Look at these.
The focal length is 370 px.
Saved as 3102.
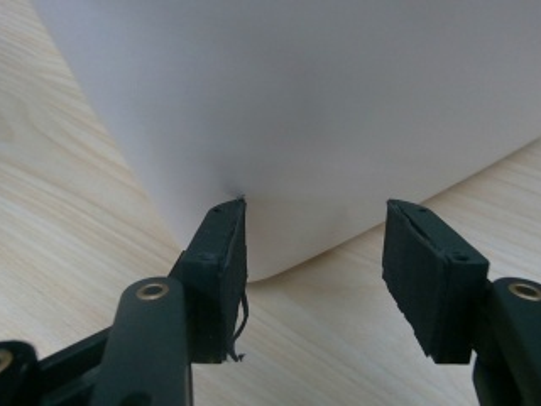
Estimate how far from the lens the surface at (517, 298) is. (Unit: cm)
6.4 cm.
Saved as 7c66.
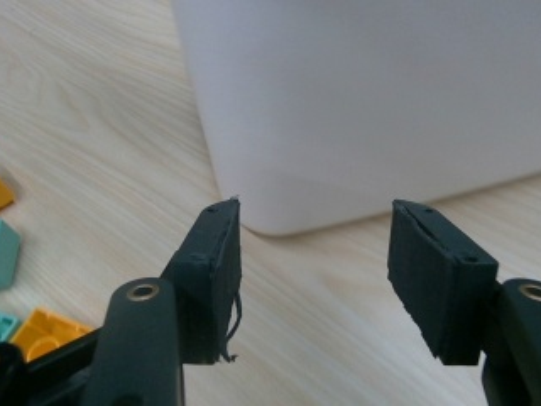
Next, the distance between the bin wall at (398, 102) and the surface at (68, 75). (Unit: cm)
27.9 cm.
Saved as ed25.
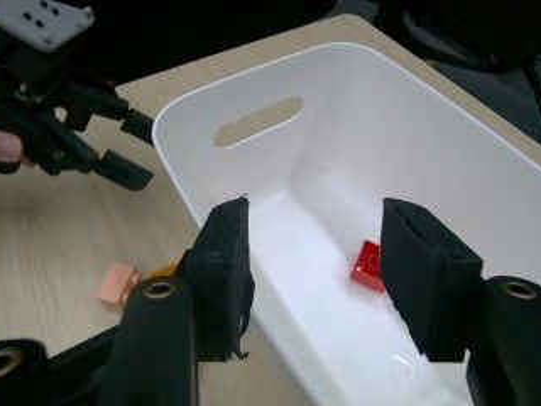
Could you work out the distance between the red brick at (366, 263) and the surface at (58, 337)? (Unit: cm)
25.8 cm.
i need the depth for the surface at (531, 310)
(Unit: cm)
6.0 cm.
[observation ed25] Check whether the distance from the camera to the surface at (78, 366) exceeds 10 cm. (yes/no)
No.
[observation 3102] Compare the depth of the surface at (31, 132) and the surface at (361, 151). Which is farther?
The surface at (31, 132).
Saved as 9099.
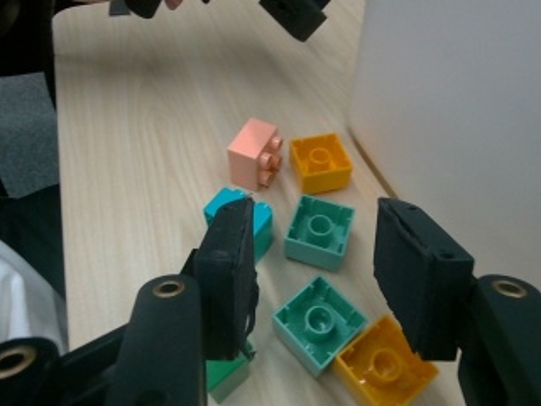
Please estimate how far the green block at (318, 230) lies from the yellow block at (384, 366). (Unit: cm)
7.6 cm.
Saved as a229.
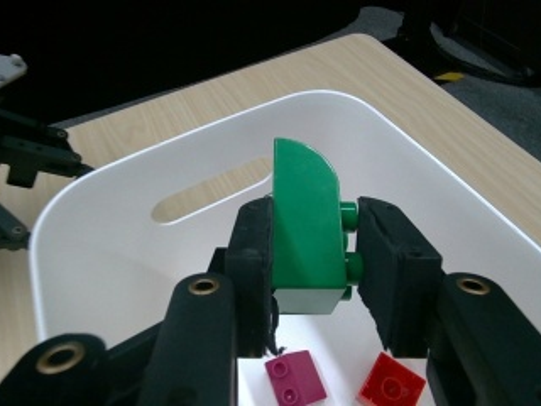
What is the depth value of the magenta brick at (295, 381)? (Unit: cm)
22.4 cm.
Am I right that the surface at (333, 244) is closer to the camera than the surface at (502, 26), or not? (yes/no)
Yes.
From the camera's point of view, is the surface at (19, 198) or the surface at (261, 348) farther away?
The surface at (19, 198).
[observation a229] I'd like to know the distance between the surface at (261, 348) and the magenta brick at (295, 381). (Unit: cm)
16.8 cm.
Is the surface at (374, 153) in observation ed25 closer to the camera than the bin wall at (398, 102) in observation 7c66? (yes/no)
No.
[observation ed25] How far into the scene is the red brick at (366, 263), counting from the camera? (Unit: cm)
31.2 cm.
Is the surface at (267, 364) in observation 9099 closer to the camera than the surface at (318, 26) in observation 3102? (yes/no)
No.
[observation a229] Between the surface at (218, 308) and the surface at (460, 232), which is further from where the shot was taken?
The surface at (460, 232).
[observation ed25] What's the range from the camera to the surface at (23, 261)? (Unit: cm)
33.8 cm.
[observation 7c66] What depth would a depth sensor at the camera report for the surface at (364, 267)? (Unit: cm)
20.2 cm.
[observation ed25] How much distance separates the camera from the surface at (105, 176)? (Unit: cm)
29.2 cm.
